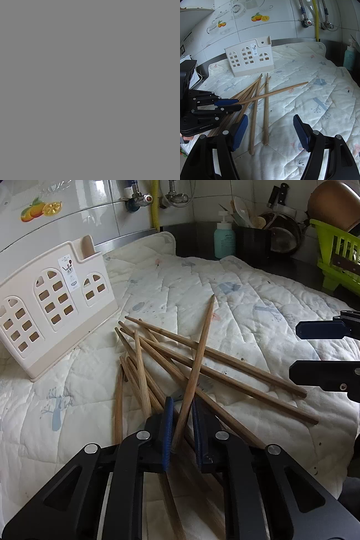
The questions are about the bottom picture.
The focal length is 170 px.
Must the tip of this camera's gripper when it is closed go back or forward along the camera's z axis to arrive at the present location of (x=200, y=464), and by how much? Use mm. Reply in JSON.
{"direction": "back", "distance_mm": 67}

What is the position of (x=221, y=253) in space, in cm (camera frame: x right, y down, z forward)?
(12.5, -32.7, 44.3)

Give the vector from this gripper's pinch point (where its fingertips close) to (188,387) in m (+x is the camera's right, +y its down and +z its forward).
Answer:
(0.004, -0.013, 0.002)

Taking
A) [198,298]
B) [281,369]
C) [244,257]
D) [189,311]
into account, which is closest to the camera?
[281,369]

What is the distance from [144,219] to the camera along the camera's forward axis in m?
0.36

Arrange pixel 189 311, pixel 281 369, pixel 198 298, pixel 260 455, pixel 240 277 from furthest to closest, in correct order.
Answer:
pixel 240 277
pixel 198 298
pixel 189 311
pixel 281 369
pixel 260 455

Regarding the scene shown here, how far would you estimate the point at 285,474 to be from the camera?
0.152 feet

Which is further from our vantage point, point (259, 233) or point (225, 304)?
point (259, 233)

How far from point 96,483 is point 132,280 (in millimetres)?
404

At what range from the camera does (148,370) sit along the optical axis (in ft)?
0.56

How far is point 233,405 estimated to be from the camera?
5.27 inches

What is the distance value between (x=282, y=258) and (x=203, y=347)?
0.54 m

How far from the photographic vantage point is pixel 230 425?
117 millimetres

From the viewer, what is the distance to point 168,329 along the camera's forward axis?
214mm

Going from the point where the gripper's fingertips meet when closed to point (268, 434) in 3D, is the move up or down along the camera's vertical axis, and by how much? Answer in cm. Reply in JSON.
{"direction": "down", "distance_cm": 2.4}

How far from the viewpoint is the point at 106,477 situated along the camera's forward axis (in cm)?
6.0

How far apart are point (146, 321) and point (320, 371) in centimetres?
21.3

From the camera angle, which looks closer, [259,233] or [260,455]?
[260,455]

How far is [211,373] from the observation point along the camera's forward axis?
151 millimetres

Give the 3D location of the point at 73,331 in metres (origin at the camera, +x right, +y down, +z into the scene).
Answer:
(-0.154, -0.041, 0.209)

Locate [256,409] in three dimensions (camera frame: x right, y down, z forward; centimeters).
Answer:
(6.4, 4.1, 12.8)

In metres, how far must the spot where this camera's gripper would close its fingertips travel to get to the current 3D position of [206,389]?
0.03

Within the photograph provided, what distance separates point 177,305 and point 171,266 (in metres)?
0.21

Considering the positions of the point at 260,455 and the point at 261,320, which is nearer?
the point at 260,455

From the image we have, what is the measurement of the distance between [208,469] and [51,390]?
0.659 ft

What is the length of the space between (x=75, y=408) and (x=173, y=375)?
0.354 ft

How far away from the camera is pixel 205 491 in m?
0.09
